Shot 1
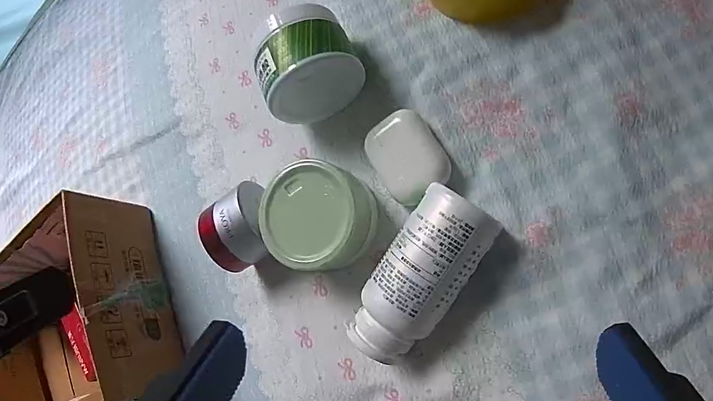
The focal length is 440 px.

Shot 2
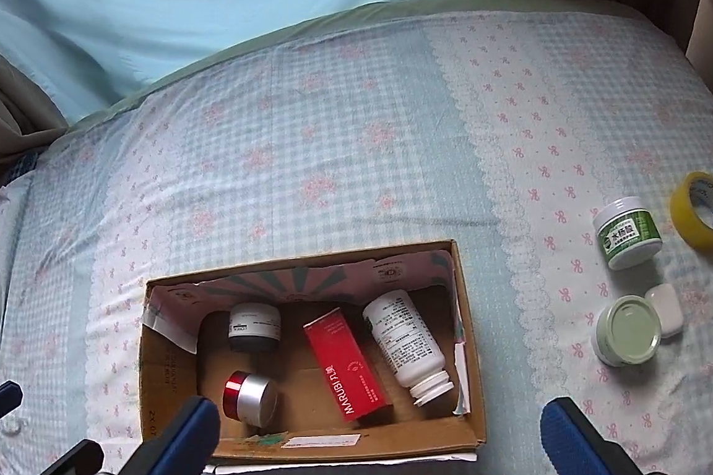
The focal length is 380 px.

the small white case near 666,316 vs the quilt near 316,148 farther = quilt
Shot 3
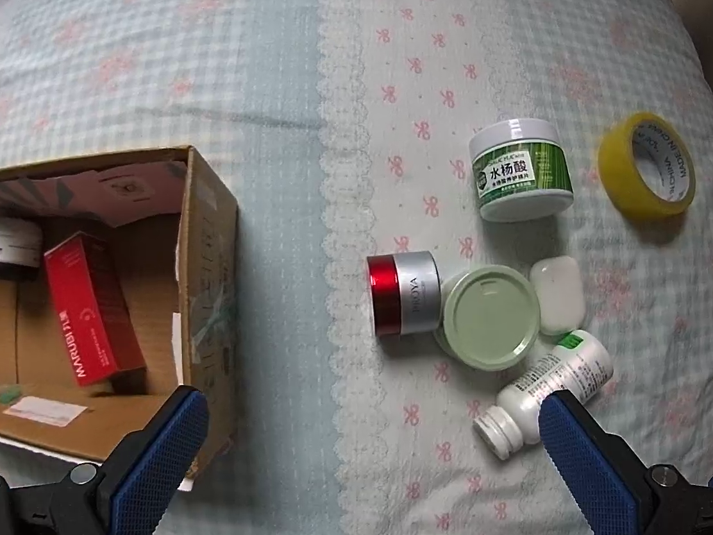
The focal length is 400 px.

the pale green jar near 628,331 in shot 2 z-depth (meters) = 0.312
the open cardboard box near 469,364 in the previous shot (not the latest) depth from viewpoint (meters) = 0.279
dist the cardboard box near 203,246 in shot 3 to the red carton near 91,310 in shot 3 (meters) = 0.110
